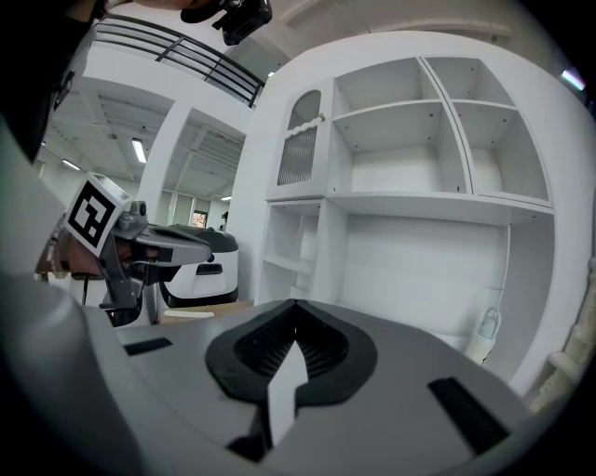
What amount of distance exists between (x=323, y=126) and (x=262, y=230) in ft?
2.613

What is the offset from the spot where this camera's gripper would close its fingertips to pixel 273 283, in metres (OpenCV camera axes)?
(-0.112, 0.196, 0.558)

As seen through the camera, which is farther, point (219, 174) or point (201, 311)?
point (219, 174)

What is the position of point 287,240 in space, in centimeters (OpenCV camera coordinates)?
(-5.2, 3.8, 71.2)

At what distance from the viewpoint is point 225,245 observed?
0.858 meters

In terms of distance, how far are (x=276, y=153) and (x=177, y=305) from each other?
0.994 meters

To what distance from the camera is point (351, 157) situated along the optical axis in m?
0.601

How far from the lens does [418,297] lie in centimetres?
41.3

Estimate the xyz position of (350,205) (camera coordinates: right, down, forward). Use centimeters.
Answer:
(19.2, -9.8, 48.4)

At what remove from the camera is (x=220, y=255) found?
82.1 cm

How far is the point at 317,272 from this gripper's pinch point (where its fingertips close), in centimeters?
35.2

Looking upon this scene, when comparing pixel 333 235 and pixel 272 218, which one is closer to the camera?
pixel 333 235

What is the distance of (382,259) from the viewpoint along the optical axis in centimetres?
52.3

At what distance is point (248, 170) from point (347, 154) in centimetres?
111.0

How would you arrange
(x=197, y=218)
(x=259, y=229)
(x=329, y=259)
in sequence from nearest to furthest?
(x=329, y=259) < (x=259, y=229) < (x=197, y=218)

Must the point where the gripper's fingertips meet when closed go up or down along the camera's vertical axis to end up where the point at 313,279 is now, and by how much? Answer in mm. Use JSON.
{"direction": "down", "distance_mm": 97}

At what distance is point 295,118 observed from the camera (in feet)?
1.850

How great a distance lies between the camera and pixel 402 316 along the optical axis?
0.435 meters

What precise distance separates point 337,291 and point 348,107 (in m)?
0.939

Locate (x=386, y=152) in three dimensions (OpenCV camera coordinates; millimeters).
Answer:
(405, -363, 523)

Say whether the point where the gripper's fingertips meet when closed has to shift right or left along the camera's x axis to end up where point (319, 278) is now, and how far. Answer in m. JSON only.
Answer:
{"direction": "right", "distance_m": 0.083}

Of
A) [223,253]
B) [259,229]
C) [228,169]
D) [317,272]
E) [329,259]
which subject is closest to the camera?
[317,272]

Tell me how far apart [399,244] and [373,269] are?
0.488ft

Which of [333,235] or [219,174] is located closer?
[333,235]

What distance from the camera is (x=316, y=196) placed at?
0.455m

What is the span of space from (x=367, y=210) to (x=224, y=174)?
3.705 meters

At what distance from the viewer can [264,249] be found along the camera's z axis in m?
0.609
